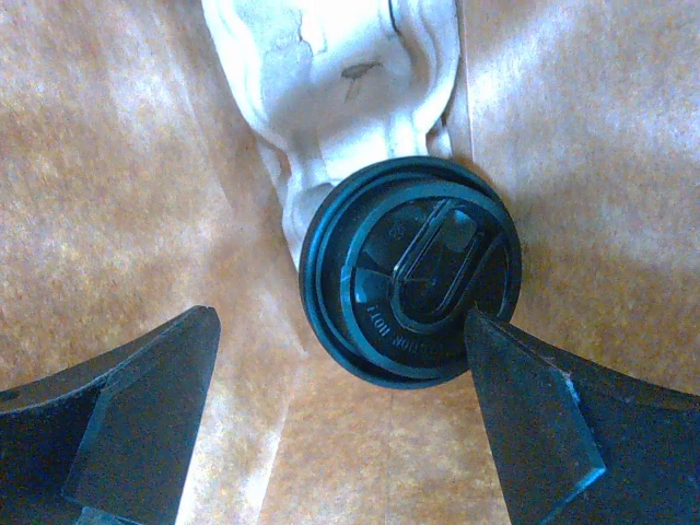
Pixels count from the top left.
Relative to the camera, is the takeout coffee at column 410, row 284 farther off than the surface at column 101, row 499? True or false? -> true
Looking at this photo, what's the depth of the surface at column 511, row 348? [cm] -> ~11.0 cm
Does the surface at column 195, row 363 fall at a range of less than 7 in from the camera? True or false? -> true
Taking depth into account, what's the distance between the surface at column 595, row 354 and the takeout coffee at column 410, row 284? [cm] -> ~6.5 cm
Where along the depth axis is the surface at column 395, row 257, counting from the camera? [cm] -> ~14.8 cm
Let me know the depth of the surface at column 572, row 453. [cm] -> ~8.0 cm
